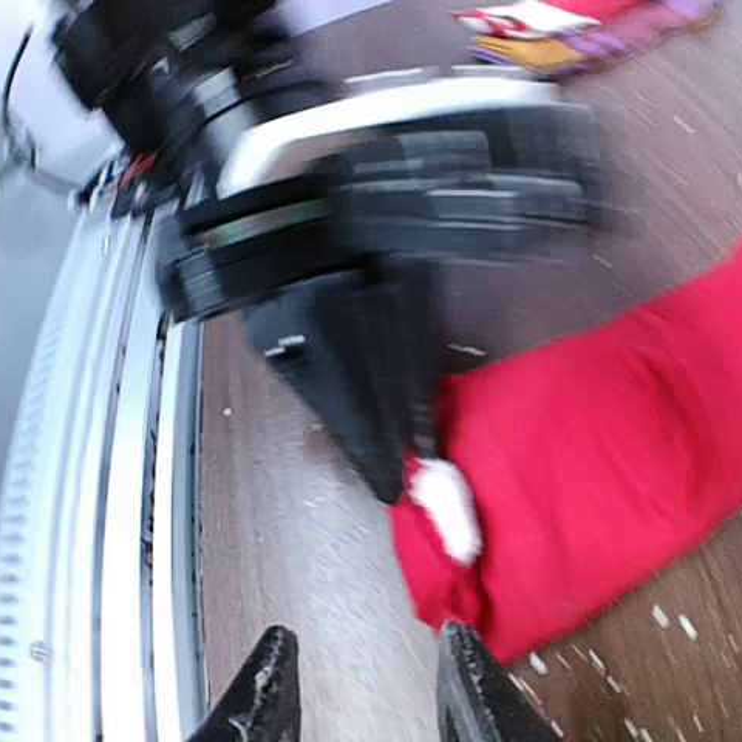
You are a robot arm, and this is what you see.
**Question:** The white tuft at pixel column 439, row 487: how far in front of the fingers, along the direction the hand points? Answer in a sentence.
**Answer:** To be level with the white tuft at pixel column 439, row 487, the gripper must still advance 0.063 m.

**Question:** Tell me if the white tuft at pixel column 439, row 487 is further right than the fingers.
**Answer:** Yes

